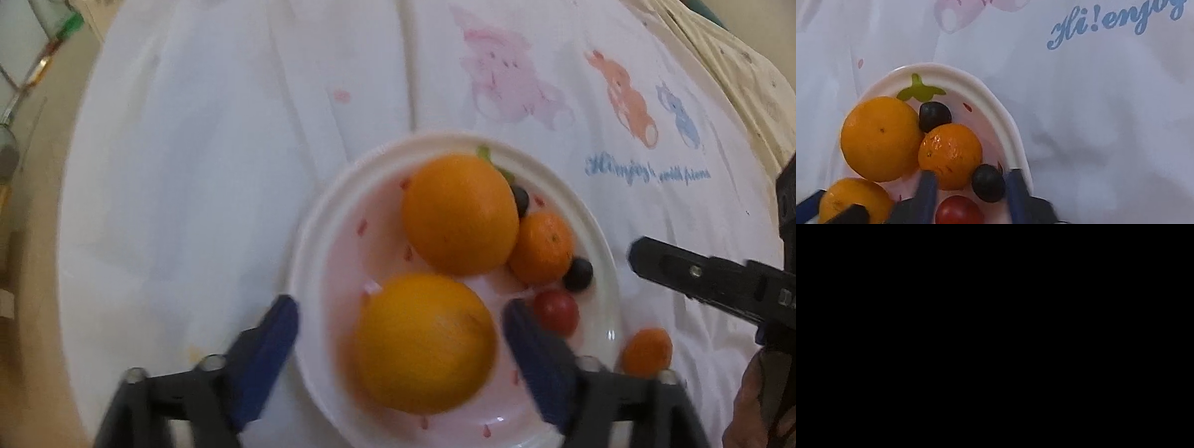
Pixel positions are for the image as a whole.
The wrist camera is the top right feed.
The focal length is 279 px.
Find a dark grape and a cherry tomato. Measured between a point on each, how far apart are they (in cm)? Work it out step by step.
Dark grape: at (988, 176), depth: about 15.8 cm
Cherry tomato: at (959, 219), depth: about 15.8 cm
Offset across the image: about 3.2 cm
Depth offset = 15.8 - 15.8 = 0.0 cm
Straight-line distance = sqrt(offset across the image^2 + depth offset^2) = sqrt(3.2^2 + 0.0^2) = 3.2 cm
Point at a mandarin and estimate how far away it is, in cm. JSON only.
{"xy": [951, 154], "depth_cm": 16.5}
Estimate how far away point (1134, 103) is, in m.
0.130
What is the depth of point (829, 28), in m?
0.323
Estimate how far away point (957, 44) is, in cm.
21.4
